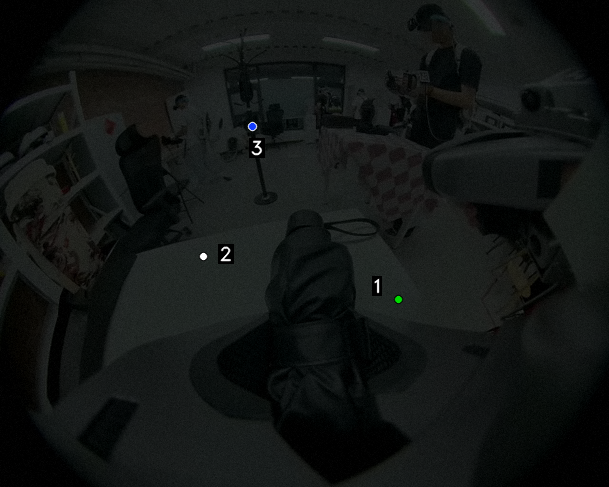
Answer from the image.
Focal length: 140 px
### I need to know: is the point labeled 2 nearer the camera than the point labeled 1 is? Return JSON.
{"value": false}

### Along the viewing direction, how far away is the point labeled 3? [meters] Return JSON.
{"value_m": 1.08}

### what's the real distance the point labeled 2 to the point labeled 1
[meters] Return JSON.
{"value_m": 0.22}

